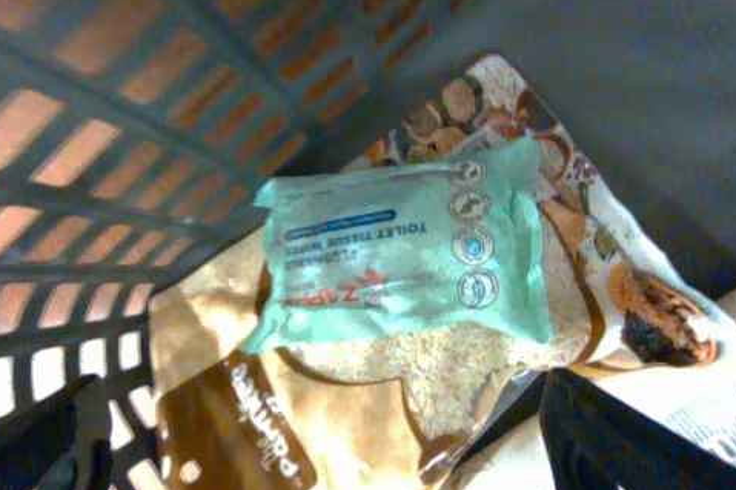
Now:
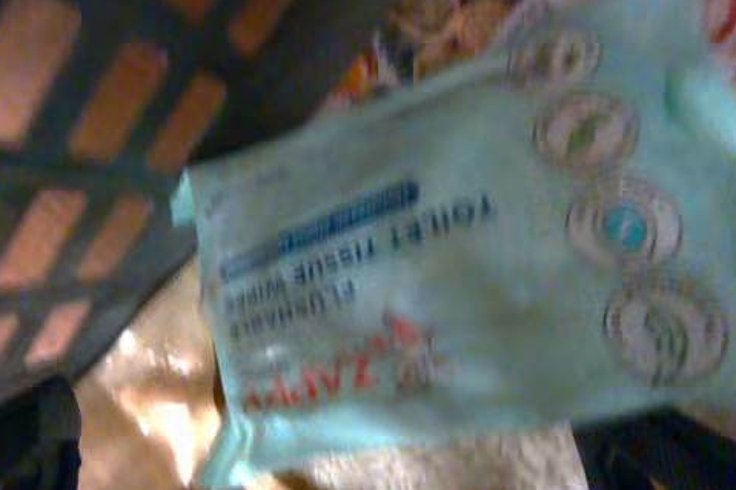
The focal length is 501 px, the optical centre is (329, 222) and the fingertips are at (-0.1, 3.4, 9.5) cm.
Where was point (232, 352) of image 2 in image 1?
[283, 276]
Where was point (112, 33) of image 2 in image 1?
[271, 107]
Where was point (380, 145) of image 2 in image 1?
[381, 190]
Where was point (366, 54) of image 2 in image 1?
[385, 140]
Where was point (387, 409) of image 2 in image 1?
[359, 313]
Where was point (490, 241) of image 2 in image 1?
[421, 243]
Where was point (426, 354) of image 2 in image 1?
[382, 288]
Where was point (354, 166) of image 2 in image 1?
[366, 196]
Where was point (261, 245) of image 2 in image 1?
[312, 225]
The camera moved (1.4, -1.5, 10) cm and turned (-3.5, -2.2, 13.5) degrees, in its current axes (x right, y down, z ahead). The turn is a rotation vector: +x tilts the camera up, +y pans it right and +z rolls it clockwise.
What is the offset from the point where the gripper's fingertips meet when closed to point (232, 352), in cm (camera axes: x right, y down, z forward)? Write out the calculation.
In image 1: (283, 276)
Lens distortion: small
Corrected for the turn = (283, 276) rotated by (3.5, 2.2, -13.5) degrees = (313, 252)
Parallax in y = 252 - 352 = -100 px
Pixels from centre = 252 - 222 = 30 px
Depth = (focal length · move down - pixels from centre · move ahead) / parallax = (501 · (-1.5) - 30 · 10) / (-100) = (-751.5 - 300) / (-100) = -1051.5 / (-100) = 10.5 cm
Right of the camera = (x - centre x) · depth / focal length = (232 - 329) · 10.5 / 501 = -2.0 cm
Down from the camera = (y - centre y) · depth / focal length = (352 - 222) · 10.5 / 501 = 2.7 cm
Offset = (right, down, depth) - fingertips = (-2.0, 2.7, 10.5) - (-0.1, 3.4, 9.5) = (-1.9, -0.7, 1.0) cm
Would the fingertips close on that exact spot? maybe
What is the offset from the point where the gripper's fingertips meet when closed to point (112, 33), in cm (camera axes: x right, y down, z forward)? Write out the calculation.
In image 1: (271, 107)
Lens distortion: small
Corrected for the turn = (271, 107) rotated by (3.5, 2.2, -13.5) degrees = (260, 90)
Parallax in x = 260 - 112 = 148 px
Pixels from centre = 260 - 329 = -69 px
Depth = (focal length · move right - pixels from centre · move ahead) / parallax = (501 · 1.4 - (-69) · 10) / 148 = (701.4 - (-690)) / 148 = 1391.4 / 148 = 9.4 cm
Right of the camera = (x - centre x) · depth / focal length = (112 - 329) · 9.4 / 501 = -4.1 cm
Down from the camera = (y - centre y) · depth / focal length = (33 - 222) · 9.4 / 501 = -3.5 cm
Offset = (right, down, depth) - fingertips = (-4.1, -3.5, 9.4) - (-0.1, 3.4, 9.5) = (-4.0, -6.9, -0.1) cm
Would the fingertips close on that exact spot? no
